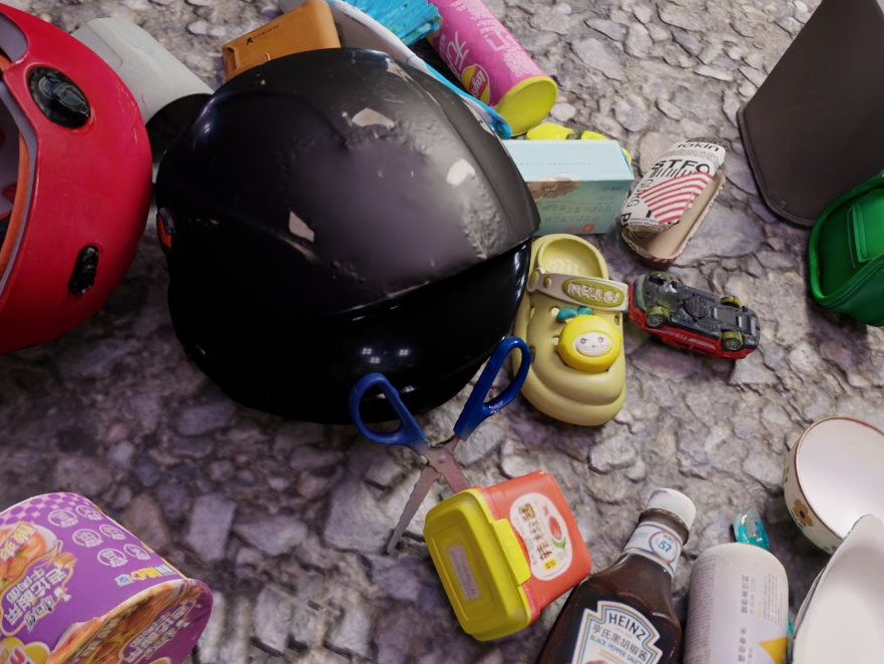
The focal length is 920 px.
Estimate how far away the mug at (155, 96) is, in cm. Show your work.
Edges: (72, 32), (155, 174)
Physical span across the line of sight ≈ 12.8 cm
Apparent span = √((155 − 72)² + (174 − 32)²) = 164 px
Depth = focal length × physical span / apparent span = 920 × 12.8 / 164 = 71.8 cm
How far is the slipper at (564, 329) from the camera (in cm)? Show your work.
Edges: (571, 234), (568, 423)
Physical span across the line of sight ≈ 15.1 cm
Apparent span = √((571 − 568)² + (423 − 234)²) = 189 px
Depth = focal length × physical span / apparent span = 920 × 15.1 / 189 = 73.5 cm
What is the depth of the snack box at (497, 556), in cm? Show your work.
Edges: (464, 489), (524, 629)
Physical span across the line of sight ≈ 9.9 cm
Apparent span = √((524 − 464)² + (629 − 489)²) = 152 px
Depth = focal length × physical span / apparent span = 920 × 9.9 / 152 = 59.9 cm
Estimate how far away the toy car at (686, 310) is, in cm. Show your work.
Edges: (628, 294), (759, 341)
Physical span across the line of sight ≈ 11.9 cm
Apparent span = √((759 − 628)² + (341 − 294)²) = 139 px
Depth = focal length × physical span / apparent span = 920 × 11.9 / 139 = 78.8 cm
